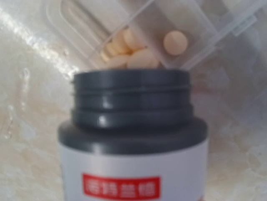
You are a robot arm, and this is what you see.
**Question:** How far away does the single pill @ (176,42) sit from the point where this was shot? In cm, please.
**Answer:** ~10.2 cm

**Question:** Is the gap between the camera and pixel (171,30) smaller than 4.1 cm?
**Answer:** No

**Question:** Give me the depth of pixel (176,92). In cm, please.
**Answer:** ~6.0 cm

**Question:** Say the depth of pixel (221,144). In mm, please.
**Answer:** ~129 mm

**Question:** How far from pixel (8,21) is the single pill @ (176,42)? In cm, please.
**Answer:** ~9.0 cm

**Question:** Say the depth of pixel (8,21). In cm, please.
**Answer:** ~10.2 cm

